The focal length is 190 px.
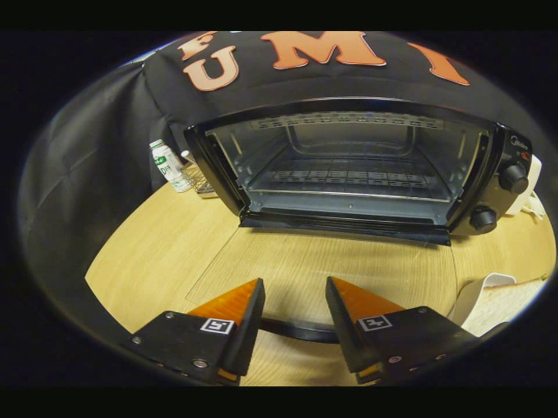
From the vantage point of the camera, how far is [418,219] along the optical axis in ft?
0.601

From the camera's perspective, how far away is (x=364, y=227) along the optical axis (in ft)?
0.683

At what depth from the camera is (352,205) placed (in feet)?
0.787

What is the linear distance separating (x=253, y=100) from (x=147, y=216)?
0.614m

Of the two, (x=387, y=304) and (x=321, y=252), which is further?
(x=321, y=252)

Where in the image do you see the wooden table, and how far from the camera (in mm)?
[160,260], 300 mm

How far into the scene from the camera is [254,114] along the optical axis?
0.152m

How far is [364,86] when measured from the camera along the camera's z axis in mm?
445

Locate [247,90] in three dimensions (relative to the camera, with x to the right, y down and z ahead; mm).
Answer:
(-132, -535, 601)

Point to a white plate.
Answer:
[477,290]

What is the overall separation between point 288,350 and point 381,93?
74.2cm

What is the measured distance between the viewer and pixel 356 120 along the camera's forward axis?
12.8 centimetres

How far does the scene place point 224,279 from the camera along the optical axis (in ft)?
0.773

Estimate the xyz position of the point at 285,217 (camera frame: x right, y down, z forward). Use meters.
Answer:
(0.008, 0.014, 0.260)

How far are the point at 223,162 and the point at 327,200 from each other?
154mm

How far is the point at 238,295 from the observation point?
0.117 meters

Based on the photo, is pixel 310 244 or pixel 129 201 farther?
pixel 129 201

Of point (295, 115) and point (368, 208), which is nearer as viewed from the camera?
point (295, 115)

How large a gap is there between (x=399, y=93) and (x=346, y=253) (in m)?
0.609
